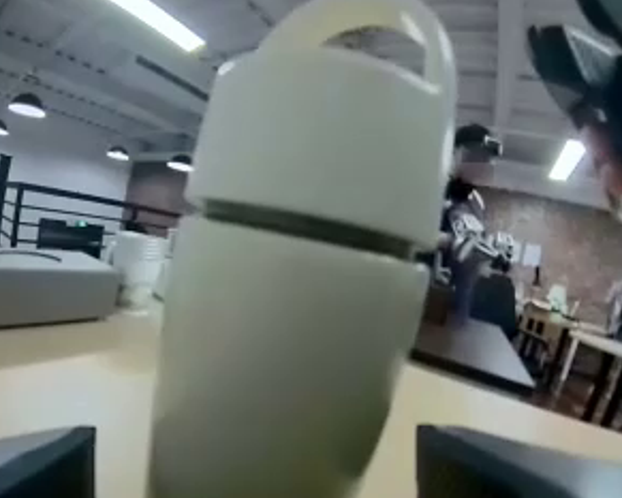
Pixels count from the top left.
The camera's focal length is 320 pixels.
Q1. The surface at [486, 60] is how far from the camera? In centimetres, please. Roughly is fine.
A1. 267 cm

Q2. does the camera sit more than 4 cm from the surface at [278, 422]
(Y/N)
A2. Y

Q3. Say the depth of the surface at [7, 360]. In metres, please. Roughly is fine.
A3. 0.19 m

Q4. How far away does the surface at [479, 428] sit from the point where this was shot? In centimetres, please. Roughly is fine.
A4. 31 cm

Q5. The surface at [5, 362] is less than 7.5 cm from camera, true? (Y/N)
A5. N

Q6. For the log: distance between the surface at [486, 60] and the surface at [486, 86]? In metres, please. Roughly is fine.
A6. 0.47 m

